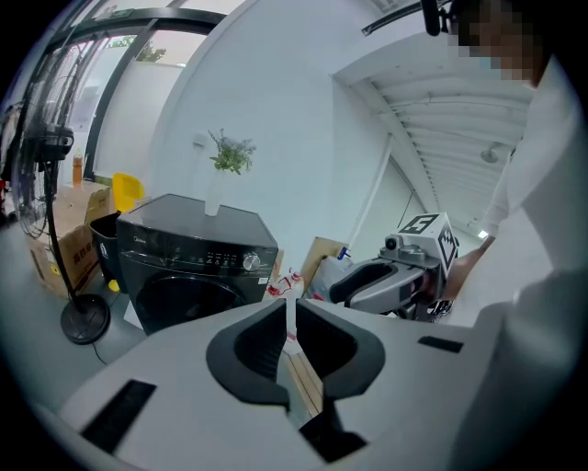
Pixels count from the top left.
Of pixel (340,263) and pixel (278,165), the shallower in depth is pixel (278,165).
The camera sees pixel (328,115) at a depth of 1.060 metres.
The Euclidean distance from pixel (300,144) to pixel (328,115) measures 0.441 metres.
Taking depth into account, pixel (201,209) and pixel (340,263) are 1.553 metres apart.
